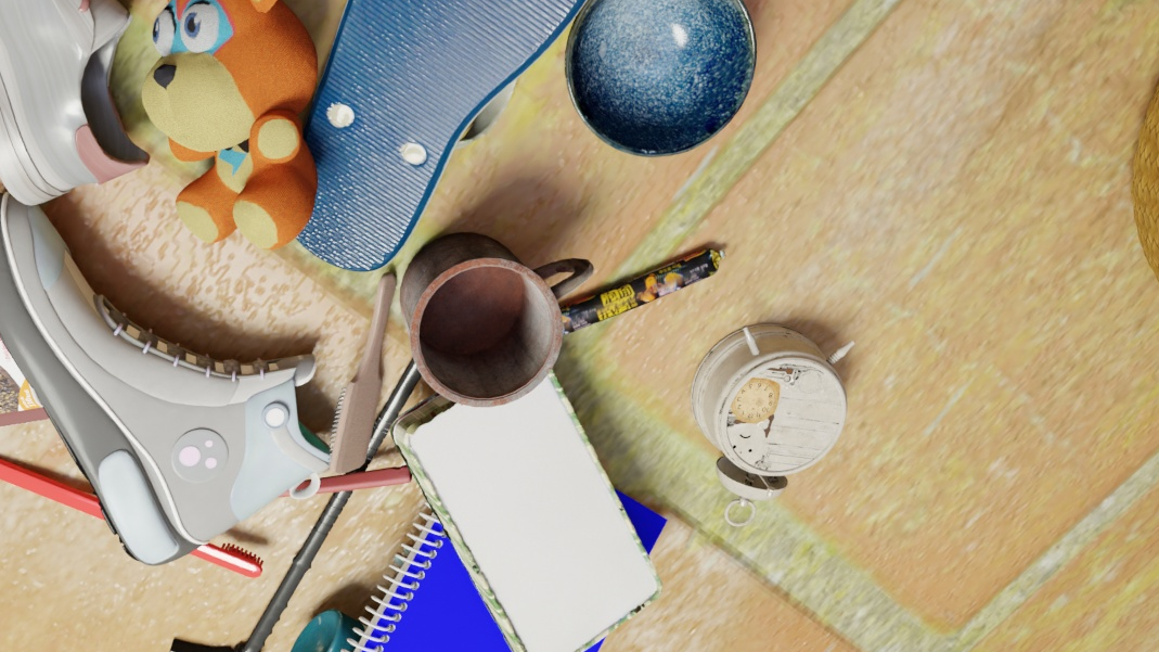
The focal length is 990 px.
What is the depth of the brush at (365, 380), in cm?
66.4
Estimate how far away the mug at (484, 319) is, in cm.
62.4
